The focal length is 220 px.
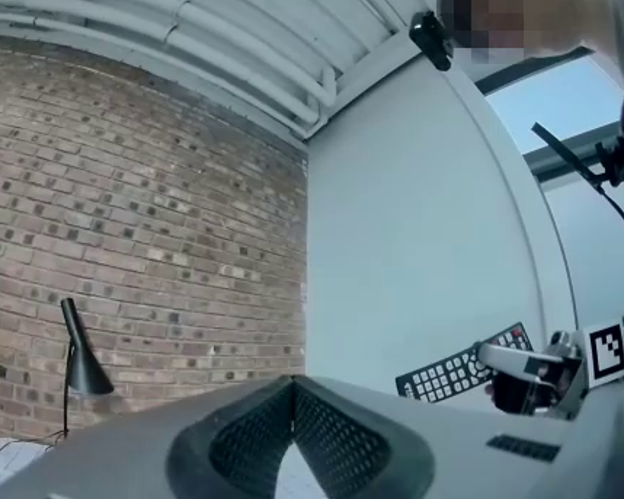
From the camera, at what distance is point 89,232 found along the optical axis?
0.59m

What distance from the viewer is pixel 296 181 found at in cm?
149.6

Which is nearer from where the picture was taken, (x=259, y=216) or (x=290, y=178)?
(x=259, y=216)

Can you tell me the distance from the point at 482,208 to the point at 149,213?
1.32 meters

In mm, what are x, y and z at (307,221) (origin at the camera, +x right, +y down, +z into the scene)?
(-28, -184, 1452)

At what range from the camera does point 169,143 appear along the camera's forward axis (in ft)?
3.01

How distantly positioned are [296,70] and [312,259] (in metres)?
1.09

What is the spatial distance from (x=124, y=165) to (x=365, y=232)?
3.854ft

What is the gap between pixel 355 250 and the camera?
1.11 meters

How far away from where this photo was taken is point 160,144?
0.88m

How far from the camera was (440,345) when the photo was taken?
0.70m

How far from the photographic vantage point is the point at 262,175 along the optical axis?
1293 millimetres

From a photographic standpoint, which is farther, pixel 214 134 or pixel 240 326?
pixel 214 134

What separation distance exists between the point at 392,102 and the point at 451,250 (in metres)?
1.00

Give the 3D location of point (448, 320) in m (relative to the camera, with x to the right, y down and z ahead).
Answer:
(0.496, 0.247, 0.709)

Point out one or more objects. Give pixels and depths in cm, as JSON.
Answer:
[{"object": "remote", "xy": [463, 367], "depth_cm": 23.2}]

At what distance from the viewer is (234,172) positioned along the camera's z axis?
115.2 centimetres
